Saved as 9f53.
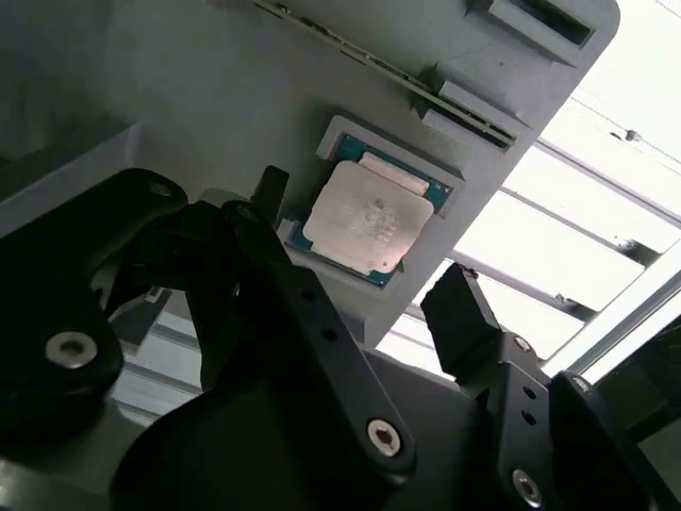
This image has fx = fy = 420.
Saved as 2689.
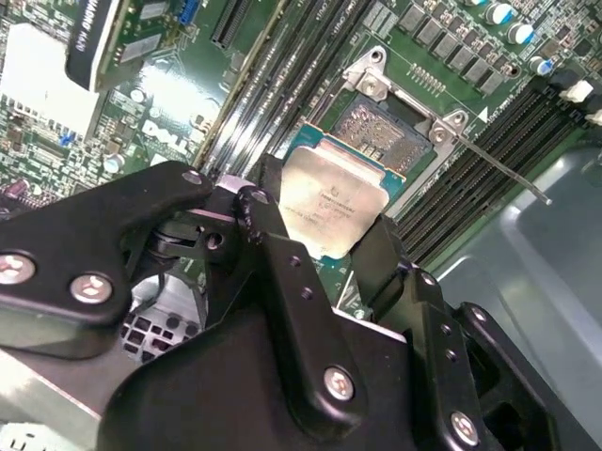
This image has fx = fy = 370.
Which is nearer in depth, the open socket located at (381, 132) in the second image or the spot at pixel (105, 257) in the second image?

The spot at pixel (105, 257) in the second image

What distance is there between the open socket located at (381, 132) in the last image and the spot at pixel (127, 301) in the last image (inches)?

6.6 inches

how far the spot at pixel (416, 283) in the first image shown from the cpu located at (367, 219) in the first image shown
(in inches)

2.0 inches

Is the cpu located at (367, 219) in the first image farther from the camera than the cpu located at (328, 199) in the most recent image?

Yes

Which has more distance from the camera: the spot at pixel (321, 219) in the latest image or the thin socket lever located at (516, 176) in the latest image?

The thin socket lever located at (516, 176) in the latest image

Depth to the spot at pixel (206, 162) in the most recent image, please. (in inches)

8.4 inches

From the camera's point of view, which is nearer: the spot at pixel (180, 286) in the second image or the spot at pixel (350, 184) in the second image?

The spot at pixel (350, 184) in the second image

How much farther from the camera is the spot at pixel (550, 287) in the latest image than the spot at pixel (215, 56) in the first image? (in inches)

1.1 inches

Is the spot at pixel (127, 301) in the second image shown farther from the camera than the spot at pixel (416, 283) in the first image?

No

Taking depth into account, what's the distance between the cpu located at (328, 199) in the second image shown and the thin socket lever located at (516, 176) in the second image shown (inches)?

5.1 inches

